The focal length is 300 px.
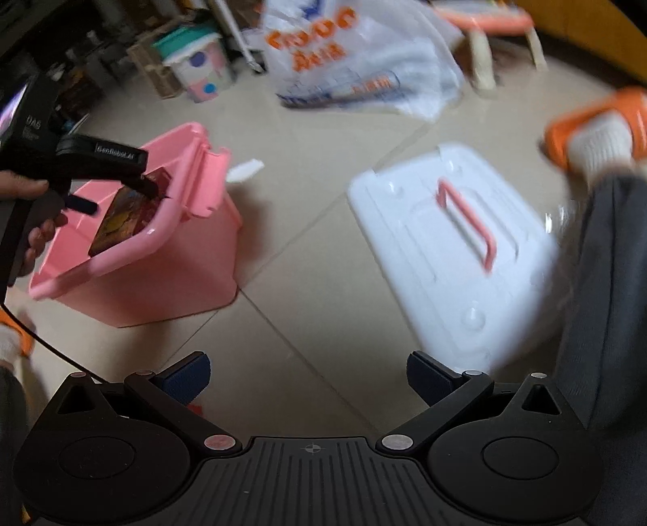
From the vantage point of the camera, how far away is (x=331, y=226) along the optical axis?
370 mm

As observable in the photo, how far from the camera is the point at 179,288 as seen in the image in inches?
11.98

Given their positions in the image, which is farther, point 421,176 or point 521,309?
point 421,176

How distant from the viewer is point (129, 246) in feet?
0.704

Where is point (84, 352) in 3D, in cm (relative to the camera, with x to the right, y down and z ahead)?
(-38.9, 11.6, 40.4)

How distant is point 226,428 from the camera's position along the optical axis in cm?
28.2

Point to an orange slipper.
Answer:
(558, 140)

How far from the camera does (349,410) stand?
0.850ft

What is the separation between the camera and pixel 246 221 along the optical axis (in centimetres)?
42.1

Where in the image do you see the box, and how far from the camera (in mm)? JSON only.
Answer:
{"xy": [125, 215], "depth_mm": 275}

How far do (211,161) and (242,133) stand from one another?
340mm

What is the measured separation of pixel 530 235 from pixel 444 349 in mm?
167

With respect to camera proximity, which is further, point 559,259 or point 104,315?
point 104,315

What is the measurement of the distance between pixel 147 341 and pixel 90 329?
17.0cm

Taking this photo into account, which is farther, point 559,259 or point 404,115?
point 404,115

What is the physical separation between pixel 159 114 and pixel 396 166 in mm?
978

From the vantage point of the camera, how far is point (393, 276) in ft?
0.975

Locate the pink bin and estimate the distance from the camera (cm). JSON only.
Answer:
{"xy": [162, 267], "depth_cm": 26.2}

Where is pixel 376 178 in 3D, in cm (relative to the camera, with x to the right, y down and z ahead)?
(8.4, -13.6, 36.5)

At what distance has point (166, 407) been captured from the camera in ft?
0.225
